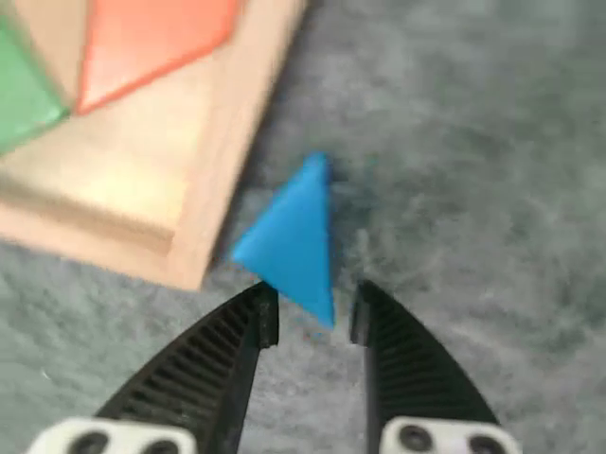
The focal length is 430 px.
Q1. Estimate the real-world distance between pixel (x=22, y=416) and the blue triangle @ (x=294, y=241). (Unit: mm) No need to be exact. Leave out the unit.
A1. 142

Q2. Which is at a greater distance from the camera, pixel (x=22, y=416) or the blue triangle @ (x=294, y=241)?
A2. pixel (x=22, y=416)

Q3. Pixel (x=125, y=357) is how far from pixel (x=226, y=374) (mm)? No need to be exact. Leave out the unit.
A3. 76

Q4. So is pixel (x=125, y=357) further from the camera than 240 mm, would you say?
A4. No

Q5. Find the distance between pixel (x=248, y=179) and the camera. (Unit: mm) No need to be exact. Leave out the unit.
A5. 116

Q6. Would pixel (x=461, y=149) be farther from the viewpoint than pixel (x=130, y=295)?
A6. No

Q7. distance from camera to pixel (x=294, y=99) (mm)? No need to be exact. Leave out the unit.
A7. 105

